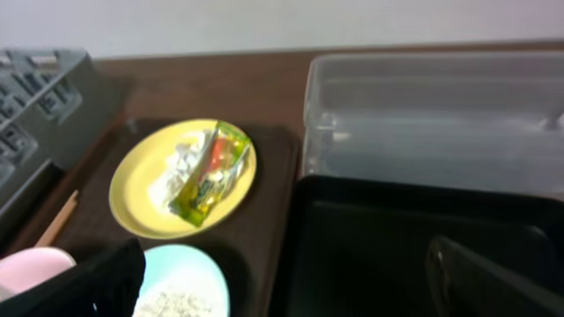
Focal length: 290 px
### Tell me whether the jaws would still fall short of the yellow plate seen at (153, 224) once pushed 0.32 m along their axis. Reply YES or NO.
NO

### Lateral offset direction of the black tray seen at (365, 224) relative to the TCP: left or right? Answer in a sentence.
Relative to my fingers, the black tray seen at (365, 224) is on my right.

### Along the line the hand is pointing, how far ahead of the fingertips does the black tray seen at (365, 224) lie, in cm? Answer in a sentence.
Looking down the gripper's axis, the fingertips are behind the black tray seen at (365, 224) by 18.0 cm.

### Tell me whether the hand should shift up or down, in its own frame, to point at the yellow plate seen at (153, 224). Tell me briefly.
You'd move down.

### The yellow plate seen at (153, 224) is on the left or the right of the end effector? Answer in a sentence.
The side of the gripper that the yellow plate seen at (153, 224) is on is the left.

